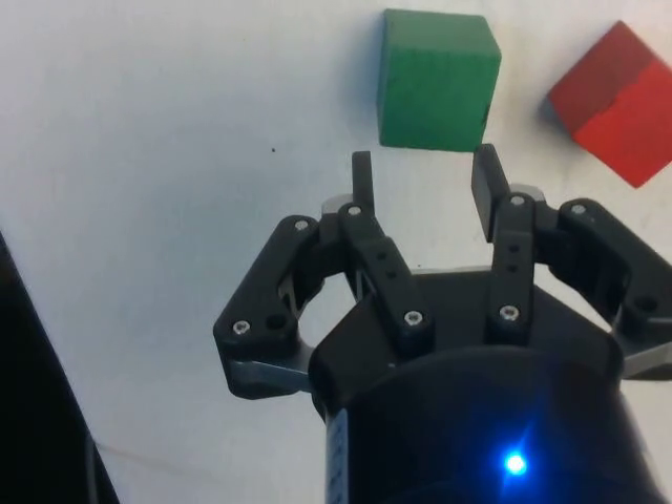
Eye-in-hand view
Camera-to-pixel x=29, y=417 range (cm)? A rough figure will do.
53cm.
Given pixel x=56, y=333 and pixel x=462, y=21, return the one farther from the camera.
Pixel x=56, y=333.
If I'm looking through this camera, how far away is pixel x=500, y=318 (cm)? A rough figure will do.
13cm.
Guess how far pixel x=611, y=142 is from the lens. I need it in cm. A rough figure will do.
31cm.
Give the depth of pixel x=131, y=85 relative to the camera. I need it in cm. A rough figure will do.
35cm.
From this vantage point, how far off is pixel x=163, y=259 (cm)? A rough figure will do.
42cm.
